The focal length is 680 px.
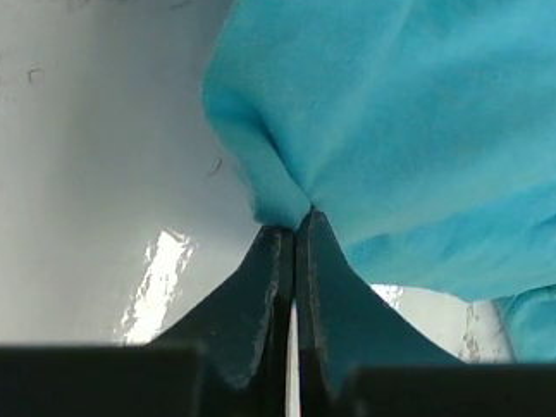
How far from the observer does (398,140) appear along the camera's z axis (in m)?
0.181

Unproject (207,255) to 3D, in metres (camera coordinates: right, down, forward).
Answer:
(-0.021, 0.014, 0.204)

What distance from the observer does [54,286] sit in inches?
7.42

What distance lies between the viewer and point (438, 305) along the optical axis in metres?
0.244

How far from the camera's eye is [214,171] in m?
0.199

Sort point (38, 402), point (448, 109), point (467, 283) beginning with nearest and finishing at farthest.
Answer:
point (38, 402)
point (448, 109)
point (467, 283)

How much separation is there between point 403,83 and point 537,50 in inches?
1.98

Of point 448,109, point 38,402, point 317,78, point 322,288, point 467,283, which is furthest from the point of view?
point 467,283

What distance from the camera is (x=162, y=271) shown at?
20.0 centimetres

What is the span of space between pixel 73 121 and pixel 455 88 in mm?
106

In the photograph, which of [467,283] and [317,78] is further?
[467,283]

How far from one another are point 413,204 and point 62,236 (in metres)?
0.096

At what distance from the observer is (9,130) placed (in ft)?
0.573

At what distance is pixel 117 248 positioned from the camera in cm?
19.3

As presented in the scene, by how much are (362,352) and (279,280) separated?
29 mm

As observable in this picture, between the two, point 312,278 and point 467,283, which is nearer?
point 312,278

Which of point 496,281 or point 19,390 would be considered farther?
point 496,281

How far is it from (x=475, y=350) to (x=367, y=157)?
0.376 ft

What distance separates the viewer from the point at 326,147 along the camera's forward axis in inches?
6.56

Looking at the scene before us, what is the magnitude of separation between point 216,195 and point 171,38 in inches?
1.86

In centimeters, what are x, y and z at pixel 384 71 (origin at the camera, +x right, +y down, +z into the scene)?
(2.8, -3.6, 17.3)

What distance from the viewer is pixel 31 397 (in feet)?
0.112

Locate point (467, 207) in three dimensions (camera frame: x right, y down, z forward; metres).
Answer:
(0.057, 0.000, 0.202)
